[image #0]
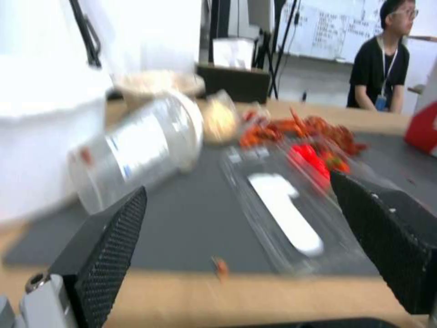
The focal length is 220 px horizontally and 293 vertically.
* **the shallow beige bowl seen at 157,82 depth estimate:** 20.0 inches
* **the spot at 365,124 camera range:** 25.7 inches
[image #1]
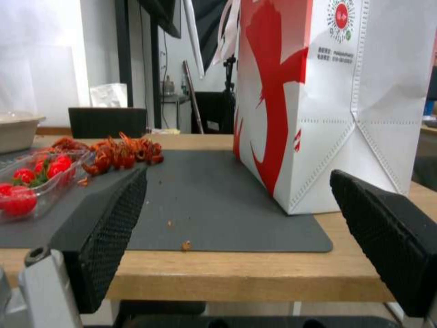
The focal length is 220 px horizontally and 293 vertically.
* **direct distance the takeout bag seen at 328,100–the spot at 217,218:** 7.1 inches
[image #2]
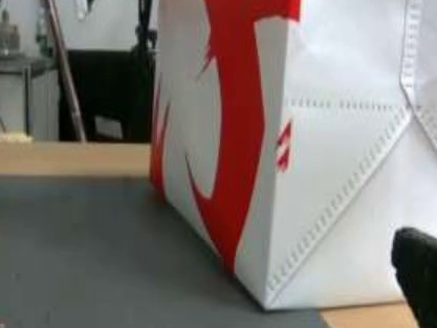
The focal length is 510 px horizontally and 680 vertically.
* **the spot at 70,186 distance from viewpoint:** 22.1 inches
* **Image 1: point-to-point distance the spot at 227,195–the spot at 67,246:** 11.5 inches
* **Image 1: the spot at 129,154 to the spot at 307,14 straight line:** 15.3 inches
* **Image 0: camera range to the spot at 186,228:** 9.4 inches
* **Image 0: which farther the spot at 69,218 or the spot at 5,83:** the spot at 5,83
